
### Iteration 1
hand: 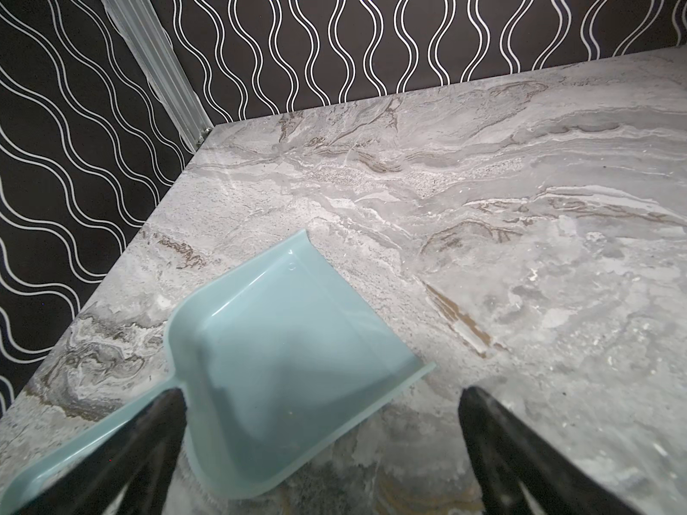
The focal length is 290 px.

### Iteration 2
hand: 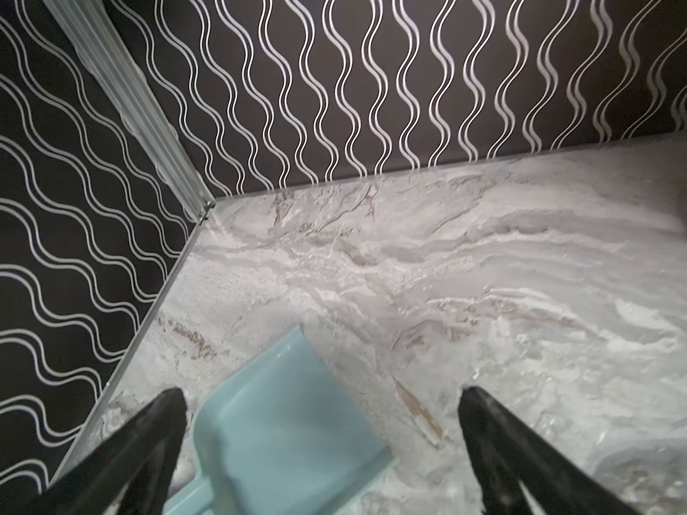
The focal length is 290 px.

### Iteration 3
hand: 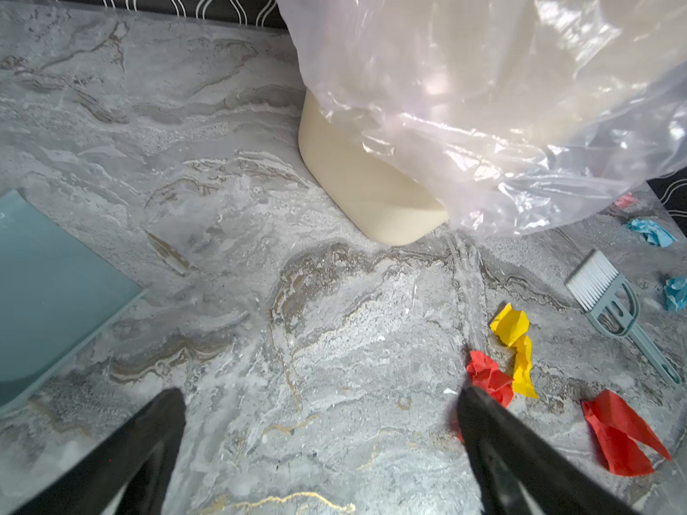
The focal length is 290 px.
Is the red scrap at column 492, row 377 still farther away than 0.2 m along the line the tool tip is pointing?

no

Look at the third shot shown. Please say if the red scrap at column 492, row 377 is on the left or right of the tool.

right

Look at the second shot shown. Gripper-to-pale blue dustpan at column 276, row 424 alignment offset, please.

left by 0.037 m, down by 0.139 m

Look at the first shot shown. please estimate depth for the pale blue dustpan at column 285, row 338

0.182 m

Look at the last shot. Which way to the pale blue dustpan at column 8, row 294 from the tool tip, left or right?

left

